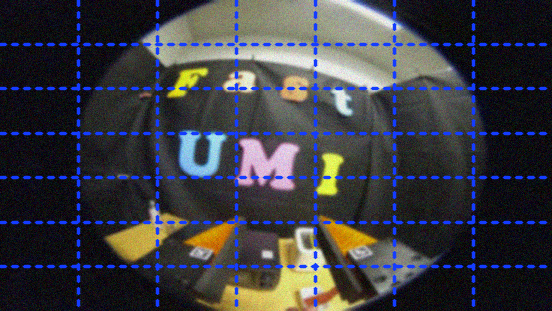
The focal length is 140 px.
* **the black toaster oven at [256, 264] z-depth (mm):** 254
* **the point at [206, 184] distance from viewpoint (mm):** 775
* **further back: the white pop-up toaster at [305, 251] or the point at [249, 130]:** point at [249, 130]
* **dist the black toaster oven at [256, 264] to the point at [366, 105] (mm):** 1427
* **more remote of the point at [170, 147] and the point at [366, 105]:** point at [366, 105]
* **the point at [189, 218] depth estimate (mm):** 730
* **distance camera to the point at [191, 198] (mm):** 748
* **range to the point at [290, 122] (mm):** 880
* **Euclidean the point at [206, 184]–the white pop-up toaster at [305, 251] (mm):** 693
